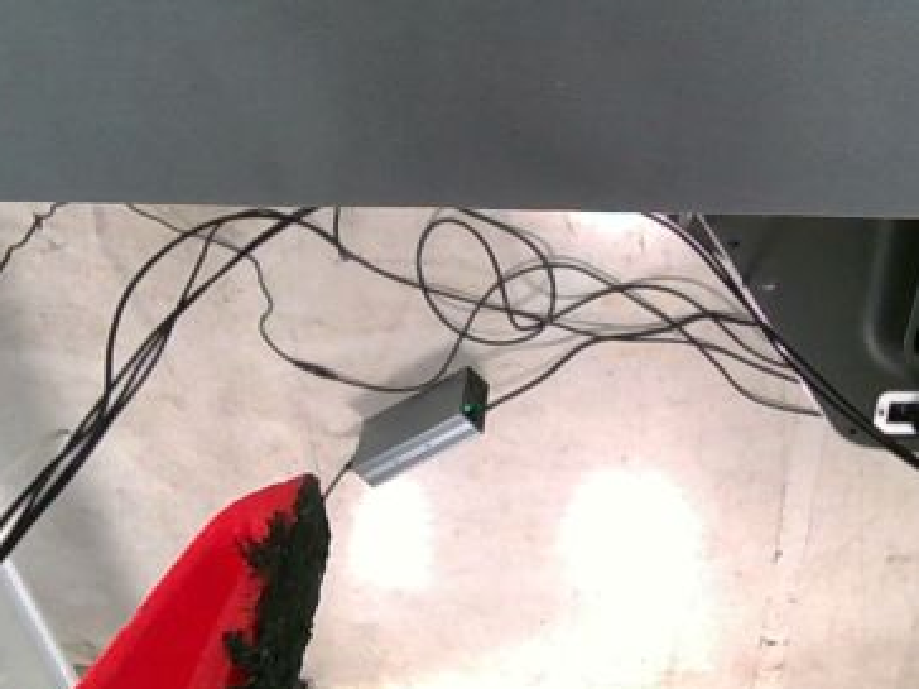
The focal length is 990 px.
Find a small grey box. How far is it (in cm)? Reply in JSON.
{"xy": [420, 430], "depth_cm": 136.5}
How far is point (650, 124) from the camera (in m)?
0.201
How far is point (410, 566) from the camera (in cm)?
170.6
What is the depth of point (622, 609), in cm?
175.7
